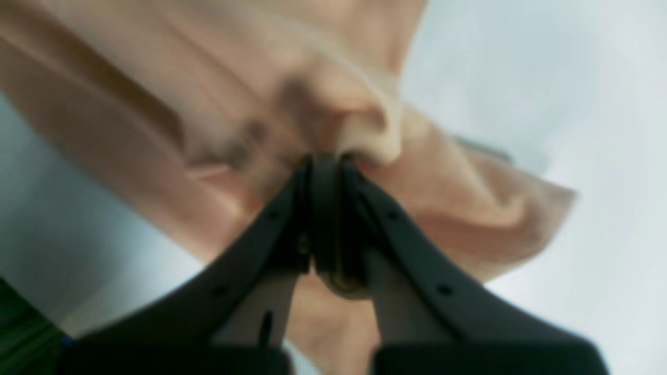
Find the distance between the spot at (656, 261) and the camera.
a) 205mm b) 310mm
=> a)
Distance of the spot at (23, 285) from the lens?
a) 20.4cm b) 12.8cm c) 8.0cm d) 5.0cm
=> a)
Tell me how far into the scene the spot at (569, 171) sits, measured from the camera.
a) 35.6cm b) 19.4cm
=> b)
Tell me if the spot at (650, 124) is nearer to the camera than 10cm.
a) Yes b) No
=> b)
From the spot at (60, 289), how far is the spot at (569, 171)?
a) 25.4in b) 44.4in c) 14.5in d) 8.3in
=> c)
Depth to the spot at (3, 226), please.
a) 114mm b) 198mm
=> b)
